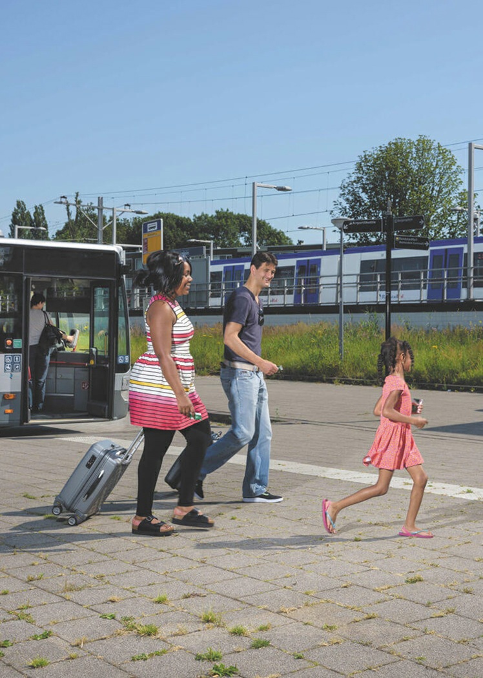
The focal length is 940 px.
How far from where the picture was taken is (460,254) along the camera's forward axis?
38.3 meters

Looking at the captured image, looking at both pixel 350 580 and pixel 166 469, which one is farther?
pixel 166 469

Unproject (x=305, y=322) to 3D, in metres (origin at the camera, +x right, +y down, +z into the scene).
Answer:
(2.27, -0.59, 33.75)

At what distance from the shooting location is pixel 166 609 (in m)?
4.44

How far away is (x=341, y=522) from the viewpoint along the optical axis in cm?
661

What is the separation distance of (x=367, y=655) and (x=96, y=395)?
10.3 meters

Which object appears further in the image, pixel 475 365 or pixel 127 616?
pixel 475 365

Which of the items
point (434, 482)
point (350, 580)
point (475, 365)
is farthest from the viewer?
point (475, 365)

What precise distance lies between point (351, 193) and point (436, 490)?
47896mm

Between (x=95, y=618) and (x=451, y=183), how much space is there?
50587 mm

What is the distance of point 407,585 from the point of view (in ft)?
16.2

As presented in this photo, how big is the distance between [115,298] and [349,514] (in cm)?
756

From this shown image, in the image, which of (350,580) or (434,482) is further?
(434,482)

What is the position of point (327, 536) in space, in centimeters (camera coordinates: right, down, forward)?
(55, 128, 612)

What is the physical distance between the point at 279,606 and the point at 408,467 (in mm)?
1783

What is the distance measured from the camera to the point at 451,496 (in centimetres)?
761

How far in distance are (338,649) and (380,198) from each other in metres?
50.7

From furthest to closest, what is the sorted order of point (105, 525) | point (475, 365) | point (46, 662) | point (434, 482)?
1. point (475, 365)
2. point (434, 482)
3. point (105, 525)
4. point (46, 662)

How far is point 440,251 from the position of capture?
3906 cm

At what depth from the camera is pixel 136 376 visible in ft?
19.8

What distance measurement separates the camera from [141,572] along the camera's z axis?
5.16m

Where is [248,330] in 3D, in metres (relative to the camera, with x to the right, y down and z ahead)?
(0.05, -0.06, 6.99)

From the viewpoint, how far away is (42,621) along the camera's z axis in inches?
168
